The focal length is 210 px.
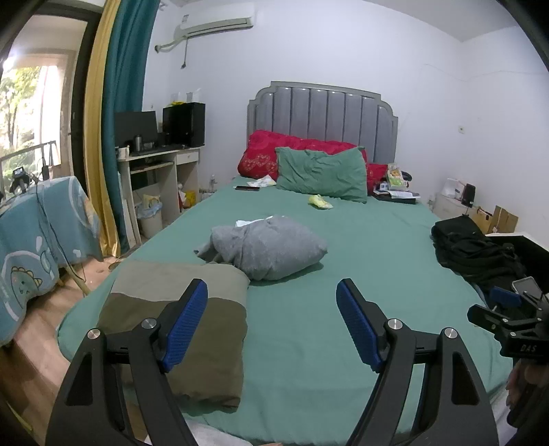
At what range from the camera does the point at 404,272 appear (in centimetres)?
58.7

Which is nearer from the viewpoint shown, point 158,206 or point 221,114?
point 158,206

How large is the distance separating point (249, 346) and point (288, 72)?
6.818ft

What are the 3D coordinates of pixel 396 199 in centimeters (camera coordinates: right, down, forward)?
(87.8, -17.4, 129.7)

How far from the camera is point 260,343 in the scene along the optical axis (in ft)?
1.217

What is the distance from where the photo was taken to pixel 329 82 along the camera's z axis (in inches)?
62.84

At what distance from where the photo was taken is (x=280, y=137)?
1.652 metres

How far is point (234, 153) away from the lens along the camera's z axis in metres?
1.999

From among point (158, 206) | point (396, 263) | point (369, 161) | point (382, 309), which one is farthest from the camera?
point (369, 161)

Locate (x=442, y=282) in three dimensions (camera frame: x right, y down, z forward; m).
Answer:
(0.571, 0.196, 0.515)

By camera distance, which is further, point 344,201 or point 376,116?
point 376,116

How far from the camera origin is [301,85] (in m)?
1.629

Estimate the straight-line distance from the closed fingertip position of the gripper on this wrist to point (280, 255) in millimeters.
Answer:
396

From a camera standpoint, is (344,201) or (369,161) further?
(369,161)

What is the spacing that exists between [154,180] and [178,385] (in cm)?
199.9

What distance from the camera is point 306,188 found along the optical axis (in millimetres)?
1338

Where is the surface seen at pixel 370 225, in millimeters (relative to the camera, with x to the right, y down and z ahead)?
(461, 8, 922)

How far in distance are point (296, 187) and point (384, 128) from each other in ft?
3.800

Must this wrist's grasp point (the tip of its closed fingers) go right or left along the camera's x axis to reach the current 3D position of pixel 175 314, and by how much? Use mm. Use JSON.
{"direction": "left", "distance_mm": 44}

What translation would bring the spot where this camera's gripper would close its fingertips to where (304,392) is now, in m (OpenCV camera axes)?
(0.056, 0.251, 0.143)

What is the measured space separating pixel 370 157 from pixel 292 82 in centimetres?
101.8

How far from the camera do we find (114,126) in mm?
1070

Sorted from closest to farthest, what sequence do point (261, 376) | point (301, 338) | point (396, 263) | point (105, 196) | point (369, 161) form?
point (261, 376)
point (301, 338)
point (396, 263)
point (105, 196)
point (369, 161)

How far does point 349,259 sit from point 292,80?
1747mm

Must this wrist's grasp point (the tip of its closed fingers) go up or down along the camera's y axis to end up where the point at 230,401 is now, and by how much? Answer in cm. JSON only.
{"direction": "down", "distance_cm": 21.9}

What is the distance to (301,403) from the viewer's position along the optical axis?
253 millimetres

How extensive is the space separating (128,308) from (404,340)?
1.609 ft
